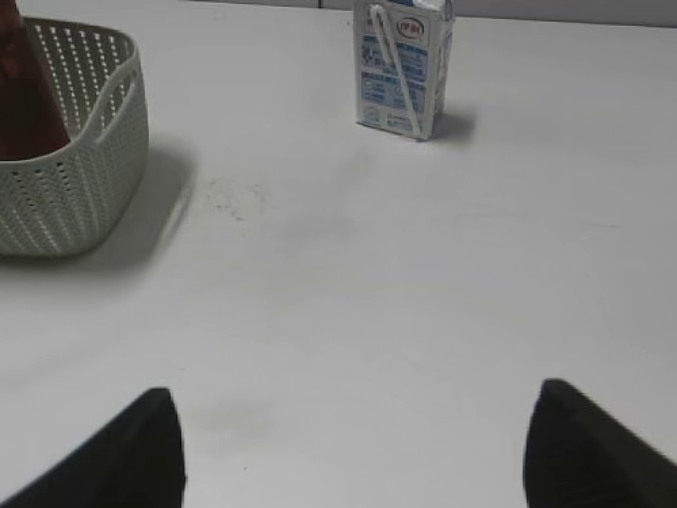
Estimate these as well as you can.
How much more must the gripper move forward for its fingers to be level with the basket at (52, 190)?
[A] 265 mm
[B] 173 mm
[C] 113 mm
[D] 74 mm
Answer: [A]
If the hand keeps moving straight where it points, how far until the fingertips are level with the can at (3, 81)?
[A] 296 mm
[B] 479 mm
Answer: [A]
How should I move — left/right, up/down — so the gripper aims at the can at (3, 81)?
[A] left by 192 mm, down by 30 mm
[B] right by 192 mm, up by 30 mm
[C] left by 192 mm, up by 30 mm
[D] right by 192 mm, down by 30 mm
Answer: [C]
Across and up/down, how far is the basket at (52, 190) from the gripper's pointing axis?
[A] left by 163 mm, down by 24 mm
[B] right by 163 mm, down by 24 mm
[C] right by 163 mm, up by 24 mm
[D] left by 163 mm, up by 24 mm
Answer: [A]
